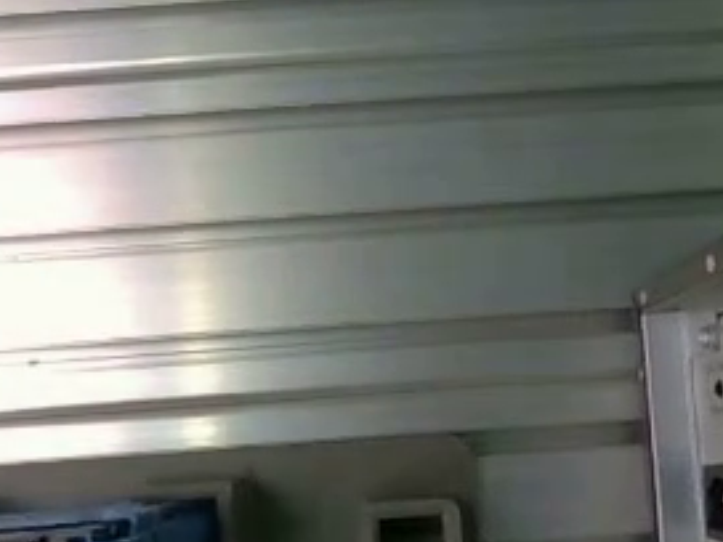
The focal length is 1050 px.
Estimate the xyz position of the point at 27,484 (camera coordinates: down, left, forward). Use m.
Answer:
(0.073, 0.114, 0.357)

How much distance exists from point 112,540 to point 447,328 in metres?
0.181

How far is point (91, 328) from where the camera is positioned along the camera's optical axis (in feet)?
1.214

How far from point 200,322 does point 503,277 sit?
107 mm

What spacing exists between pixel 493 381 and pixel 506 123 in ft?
0.300

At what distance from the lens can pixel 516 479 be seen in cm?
36.0

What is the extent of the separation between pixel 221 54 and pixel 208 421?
0.426ft

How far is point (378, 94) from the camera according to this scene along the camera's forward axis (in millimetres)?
381

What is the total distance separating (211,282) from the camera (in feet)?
1.219

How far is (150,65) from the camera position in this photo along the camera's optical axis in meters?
0.384

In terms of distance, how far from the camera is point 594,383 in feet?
1.197

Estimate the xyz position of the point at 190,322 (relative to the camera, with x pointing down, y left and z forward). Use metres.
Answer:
(0.019, 0.060, 0.370)

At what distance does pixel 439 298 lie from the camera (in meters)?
0.370

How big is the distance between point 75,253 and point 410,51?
5.43 inches

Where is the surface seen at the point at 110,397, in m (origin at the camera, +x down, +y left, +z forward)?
(0.044, 0.087, 0.366)

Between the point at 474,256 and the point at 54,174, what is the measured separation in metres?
0.150

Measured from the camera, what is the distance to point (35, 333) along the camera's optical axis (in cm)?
37.0

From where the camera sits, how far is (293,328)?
36.9 cm
